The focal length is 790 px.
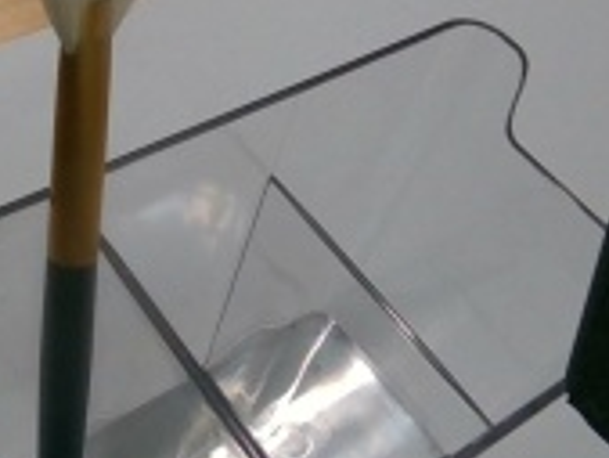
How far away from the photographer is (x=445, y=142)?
0.17 meters

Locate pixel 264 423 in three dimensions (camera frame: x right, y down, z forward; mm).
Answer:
(-10, 50, 199)

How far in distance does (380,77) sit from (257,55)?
0.16 meters

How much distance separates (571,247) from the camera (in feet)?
0.51

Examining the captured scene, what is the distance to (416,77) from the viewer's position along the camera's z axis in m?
0.15

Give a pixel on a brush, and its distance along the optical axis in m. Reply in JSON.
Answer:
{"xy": [73, 348], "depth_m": 0.111}

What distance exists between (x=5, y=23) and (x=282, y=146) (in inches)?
8.37

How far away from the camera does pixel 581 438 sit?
229mm

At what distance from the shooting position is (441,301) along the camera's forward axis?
0.19m

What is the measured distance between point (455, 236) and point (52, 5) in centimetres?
10.9

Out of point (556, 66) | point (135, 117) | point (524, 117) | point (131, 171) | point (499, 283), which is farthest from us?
point (556, 66)

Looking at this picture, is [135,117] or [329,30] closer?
[135,117]

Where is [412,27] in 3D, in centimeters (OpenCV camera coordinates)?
(3.9, -7.7, 32.5)

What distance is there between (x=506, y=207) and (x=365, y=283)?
0.04 m

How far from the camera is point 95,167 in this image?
103 mm

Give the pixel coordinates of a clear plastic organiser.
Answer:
(383, 265)

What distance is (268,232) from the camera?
0.512ft

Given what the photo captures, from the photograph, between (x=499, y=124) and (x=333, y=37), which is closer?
(x=499, y=124)

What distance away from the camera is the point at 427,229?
183 mm
